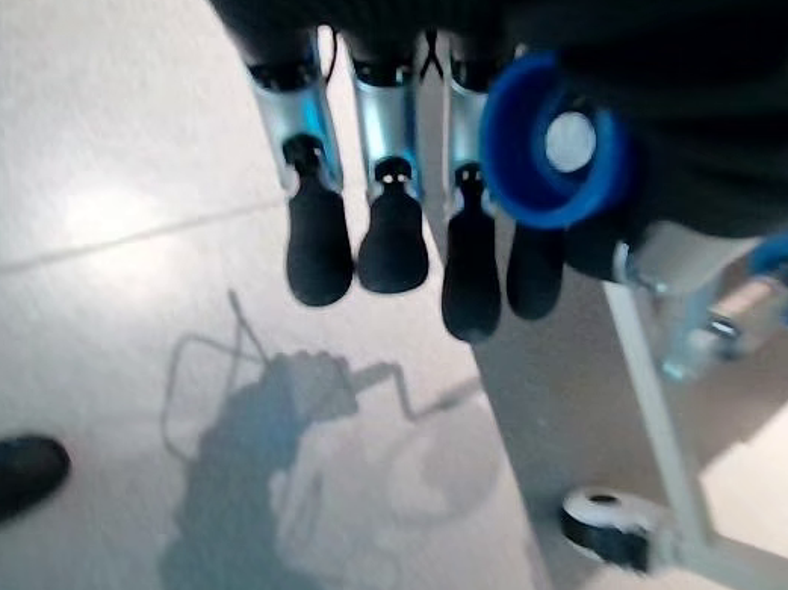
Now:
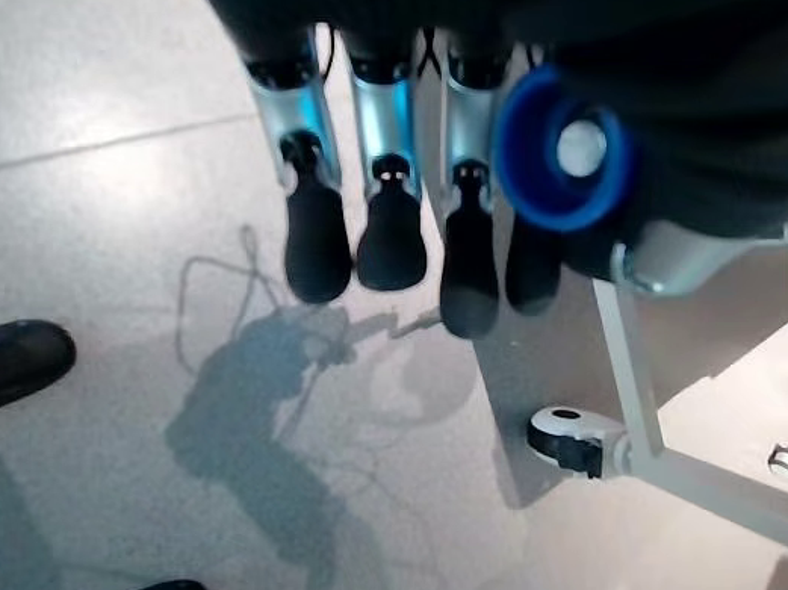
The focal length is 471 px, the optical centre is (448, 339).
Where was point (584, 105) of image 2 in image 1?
on the gripper
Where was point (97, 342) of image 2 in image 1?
[95, 453]
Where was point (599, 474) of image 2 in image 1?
[646, 568]
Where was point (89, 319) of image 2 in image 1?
[87, 429]
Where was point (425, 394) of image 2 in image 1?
[449, 485]
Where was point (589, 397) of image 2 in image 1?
[624, 477]
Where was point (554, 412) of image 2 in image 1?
[590, 498]
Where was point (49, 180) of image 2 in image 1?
[53, 283]
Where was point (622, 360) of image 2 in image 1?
[666, 443]
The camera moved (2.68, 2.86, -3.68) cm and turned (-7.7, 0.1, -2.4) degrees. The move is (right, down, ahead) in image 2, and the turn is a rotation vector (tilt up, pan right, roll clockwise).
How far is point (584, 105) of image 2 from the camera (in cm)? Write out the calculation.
Match in image 1: it moves with the camera, so can't triangulate
Depth ≈ 7.7 cm
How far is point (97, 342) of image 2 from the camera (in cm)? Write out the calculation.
Match in image 1: (95, 453)
Lens distortion: small
Without the rotation = (95, 453) rotated by (7.7, -0.1, 2.4) degrees = (98, 373)
Disparity in y = 373 - 342 = 31 px
Pixels from centre = 373 - 339 = 34 px
Depth = (focal length × move down - pixels from centre × move ahead) / disparity = (471 × 2.86 - 34 × (-3.68)) / 31 = (1347.06 - (-125.12)) / 31 = 1472.18 / 31 = 47.5 cm
